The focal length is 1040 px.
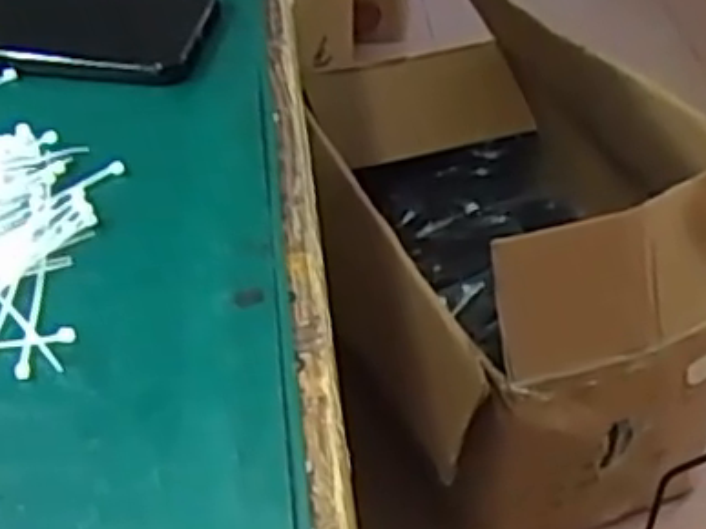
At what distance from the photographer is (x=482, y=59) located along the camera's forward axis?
1.428 metres

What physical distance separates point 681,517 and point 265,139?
0.904 meters

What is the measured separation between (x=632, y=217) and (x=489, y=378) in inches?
7.76

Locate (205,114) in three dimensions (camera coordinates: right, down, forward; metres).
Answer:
(-0.062, -0.063, 0.455)

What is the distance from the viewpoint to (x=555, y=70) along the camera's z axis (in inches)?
48.85

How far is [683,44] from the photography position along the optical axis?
1.859 metres

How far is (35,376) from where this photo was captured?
34.6 centimetres

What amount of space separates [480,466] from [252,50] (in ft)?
2.095

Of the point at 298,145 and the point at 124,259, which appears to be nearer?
the point at 124,259

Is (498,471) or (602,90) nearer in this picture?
(498,471)

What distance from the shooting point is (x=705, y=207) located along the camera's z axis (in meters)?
0.980

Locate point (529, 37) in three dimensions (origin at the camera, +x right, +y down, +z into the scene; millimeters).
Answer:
(213, -271, 1255)

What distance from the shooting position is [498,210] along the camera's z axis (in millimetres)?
1379

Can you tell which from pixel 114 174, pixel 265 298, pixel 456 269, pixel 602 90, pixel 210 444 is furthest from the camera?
pixel 456 269

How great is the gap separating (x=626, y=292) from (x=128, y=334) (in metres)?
0.710

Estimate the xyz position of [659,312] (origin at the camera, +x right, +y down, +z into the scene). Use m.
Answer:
(0.305, 0.047, 1.009)

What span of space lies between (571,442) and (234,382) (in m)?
0.718

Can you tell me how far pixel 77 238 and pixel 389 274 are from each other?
0.709 m

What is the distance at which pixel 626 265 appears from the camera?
959mm

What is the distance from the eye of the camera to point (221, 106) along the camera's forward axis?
0.457 meters

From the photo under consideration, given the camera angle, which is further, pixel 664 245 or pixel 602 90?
pixel 602 90

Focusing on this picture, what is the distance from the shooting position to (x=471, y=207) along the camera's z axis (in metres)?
1.372

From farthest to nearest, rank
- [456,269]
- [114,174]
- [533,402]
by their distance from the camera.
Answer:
[456,269] > [533,402] > [114,174]
